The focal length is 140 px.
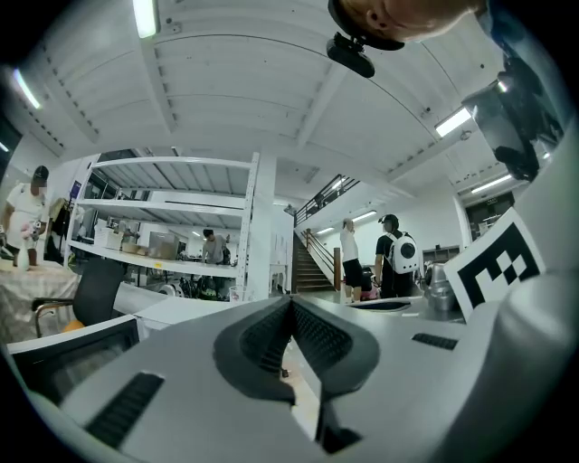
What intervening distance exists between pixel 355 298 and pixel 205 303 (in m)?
2.254

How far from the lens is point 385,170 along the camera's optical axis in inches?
89.57

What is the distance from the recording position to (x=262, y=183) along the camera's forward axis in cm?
148.7

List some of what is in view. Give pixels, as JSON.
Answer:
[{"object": "dark door", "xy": [73, 343]}, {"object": "stairs", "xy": [312, 267]}]

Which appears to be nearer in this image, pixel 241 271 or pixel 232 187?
pixel 241 271

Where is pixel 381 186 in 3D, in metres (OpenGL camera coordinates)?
(1.915, 0.929, -2.454)

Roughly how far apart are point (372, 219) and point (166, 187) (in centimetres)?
497.2

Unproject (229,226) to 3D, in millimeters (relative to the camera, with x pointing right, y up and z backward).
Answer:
(-624, 49, -1353)

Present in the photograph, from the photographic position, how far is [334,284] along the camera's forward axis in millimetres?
3676

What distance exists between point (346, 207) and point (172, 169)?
435.3 cm

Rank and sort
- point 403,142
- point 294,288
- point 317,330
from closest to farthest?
1. point 317,330
2. point 403,142
3. point 294,288

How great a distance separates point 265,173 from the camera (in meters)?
1.525

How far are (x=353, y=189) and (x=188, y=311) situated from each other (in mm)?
3790

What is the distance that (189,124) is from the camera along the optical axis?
138.0 centimetres

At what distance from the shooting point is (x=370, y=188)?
3015 millimetres

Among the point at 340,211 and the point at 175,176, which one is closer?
the point at 175,176

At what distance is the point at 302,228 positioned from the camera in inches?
222.38

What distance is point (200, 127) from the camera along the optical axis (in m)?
1.431
